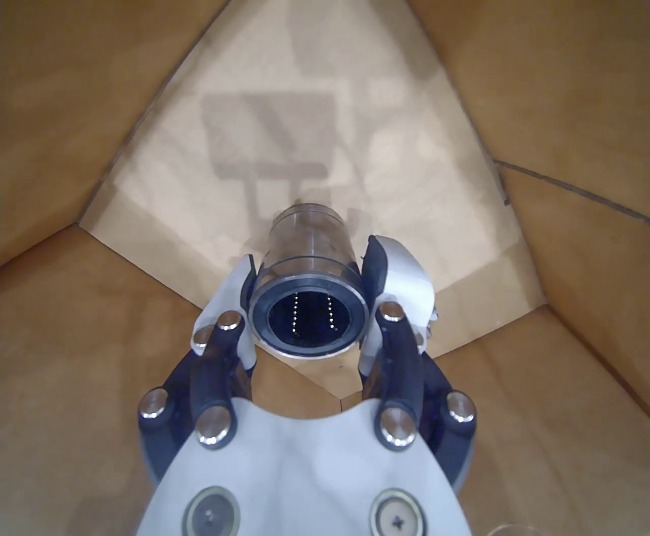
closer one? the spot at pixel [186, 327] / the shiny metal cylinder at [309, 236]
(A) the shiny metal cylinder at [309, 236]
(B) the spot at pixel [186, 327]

A

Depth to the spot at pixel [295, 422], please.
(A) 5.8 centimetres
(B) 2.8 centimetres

A

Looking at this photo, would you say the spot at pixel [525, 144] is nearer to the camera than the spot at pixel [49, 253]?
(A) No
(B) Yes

B

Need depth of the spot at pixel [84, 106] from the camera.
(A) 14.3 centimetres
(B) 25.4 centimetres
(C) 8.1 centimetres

C

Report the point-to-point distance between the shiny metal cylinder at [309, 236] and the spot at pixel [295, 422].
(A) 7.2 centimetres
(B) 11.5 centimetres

A

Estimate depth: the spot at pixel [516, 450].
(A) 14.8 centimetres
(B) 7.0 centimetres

A

